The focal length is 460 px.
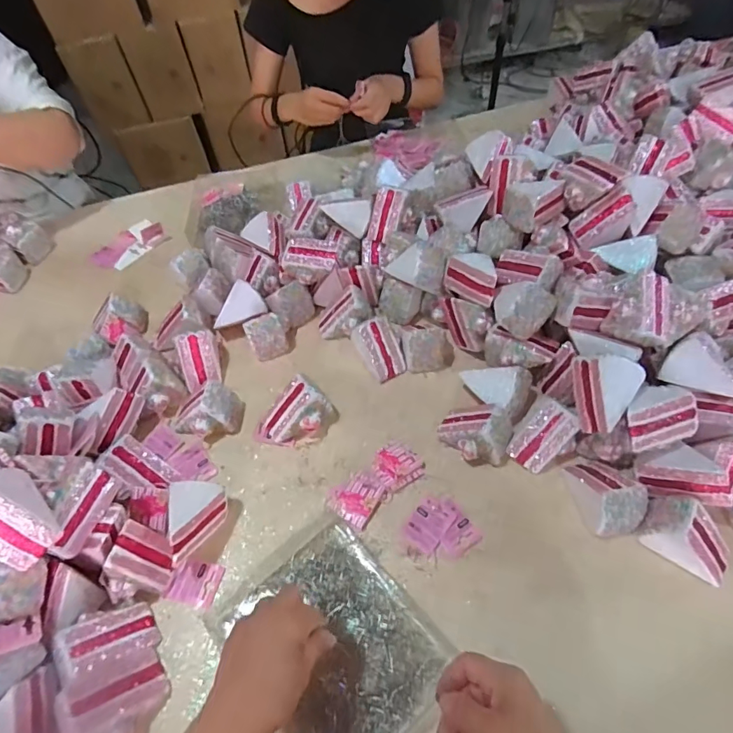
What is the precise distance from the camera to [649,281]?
584mm

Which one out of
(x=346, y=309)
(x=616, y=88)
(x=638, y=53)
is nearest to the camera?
(x=346, y=309)

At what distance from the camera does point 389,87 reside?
110.3 centimetres

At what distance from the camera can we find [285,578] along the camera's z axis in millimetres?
530

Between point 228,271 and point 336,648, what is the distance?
0.60 metres

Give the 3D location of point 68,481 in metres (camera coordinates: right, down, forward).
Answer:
(-0.312, 0.120, 0.486)

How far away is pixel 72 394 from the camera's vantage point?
2.066 ft

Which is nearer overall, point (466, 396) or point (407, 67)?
point (466, 396)

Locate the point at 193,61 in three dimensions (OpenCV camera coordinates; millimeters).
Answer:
(-803, -1413, 2148)

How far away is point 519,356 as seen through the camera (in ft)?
2.08

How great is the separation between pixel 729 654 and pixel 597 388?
301 millimetres

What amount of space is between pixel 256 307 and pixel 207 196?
1.383ft

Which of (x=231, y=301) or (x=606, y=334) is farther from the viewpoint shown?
(x=231, y=301)

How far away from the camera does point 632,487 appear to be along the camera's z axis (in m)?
0.51

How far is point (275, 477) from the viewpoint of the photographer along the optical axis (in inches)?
24.18

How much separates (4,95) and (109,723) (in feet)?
3.67

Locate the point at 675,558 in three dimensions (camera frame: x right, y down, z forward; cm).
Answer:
(33.0, 20.5, 49.6)

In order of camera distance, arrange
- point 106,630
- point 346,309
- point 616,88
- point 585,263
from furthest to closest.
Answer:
point 616,88 → point 346,309 → point 585,263 → point 106,630

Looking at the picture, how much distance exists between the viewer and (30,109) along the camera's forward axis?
91.5 cm

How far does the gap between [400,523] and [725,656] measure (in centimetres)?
35.9

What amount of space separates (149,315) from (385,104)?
728 millimetres

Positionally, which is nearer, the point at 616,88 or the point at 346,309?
the point at 346,309

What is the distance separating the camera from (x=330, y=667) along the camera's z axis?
1.561ft
